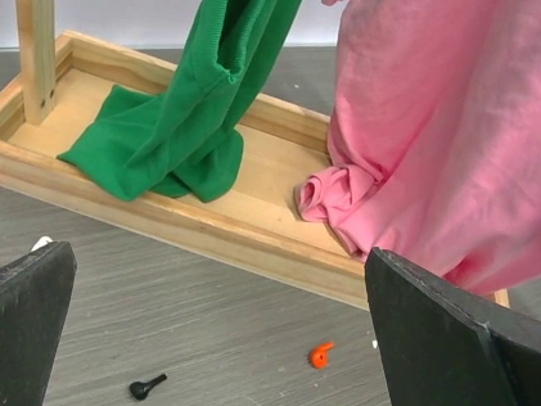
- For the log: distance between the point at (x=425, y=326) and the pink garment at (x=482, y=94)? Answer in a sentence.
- The distance is about 366 millimeters.
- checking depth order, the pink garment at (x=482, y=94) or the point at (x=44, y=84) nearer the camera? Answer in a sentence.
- It looks like the pink garment at (x=482, y=94) is nearer.
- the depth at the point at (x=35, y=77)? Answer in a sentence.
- That's 505 millimeters.
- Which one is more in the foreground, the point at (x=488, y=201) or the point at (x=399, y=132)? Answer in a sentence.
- The point at (x=488, y=201) is nearer.
